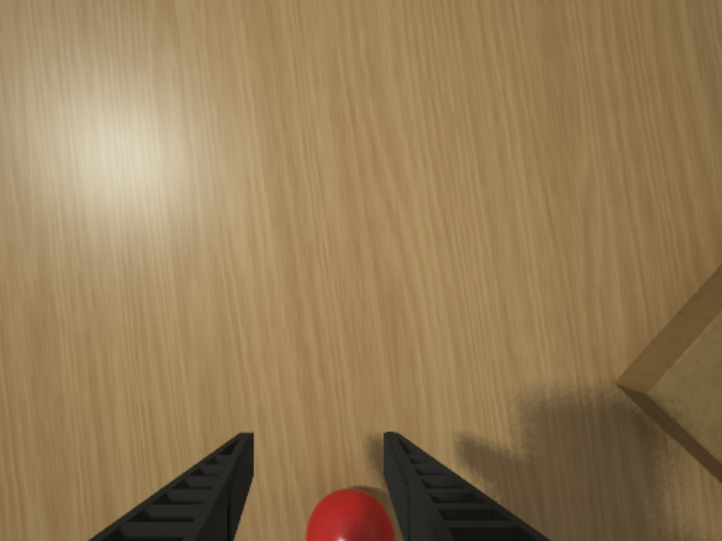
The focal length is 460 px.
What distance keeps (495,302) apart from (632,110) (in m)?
0.112

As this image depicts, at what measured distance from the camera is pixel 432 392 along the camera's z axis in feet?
0.706

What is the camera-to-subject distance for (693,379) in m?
0.203

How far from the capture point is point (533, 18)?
0.733 ft

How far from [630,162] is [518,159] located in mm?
53

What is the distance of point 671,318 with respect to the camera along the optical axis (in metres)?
0.227

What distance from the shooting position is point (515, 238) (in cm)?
22.0

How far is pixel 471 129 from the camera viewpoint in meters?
0.219

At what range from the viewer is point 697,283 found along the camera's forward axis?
0.228 metres

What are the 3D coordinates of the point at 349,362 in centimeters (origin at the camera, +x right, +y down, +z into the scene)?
(-0.6, 4.2, 21.2)

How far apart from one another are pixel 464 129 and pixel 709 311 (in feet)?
0.429

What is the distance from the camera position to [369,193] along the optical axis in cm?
21.4

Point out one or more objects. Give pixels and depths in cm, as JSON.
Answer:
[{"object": "ball", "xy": [350, 540], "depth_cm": 17.6}]

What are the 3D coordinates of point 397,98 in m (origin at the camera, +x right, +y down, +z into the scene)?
(0.016, -0.081, 0.216)

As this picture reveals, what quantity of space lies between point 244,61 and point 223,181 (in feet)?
0.189
